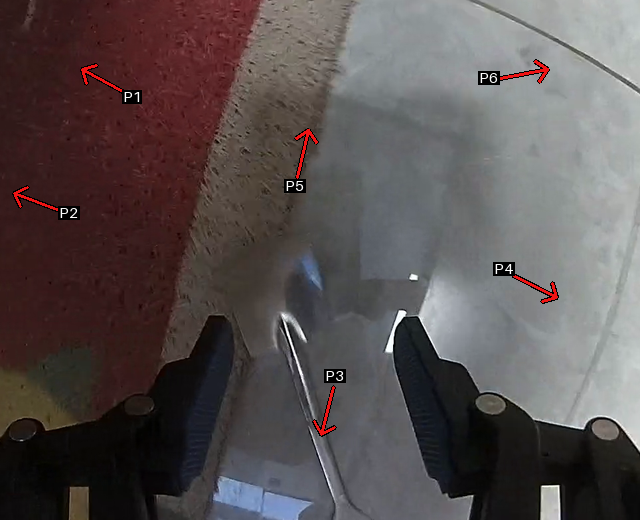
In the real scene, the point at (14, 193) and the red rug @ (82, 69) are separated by 7.7 centimetres, point to point.
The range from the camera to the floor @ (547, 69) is 16.5 centimetres.
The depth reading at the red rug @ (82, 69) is 16.6 centimetres.
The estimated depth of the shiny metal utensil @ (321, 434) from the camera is 19.5 centimetres.
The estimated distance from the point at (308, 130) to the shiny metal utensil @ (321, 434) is 14.8 centimetres.
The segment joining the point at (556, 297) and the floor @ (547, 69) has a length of 11.5 centimetres.
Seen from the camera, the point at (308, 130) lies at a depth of 17.6 centimetres.
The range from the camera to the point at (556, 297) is 18.3 centimetres.
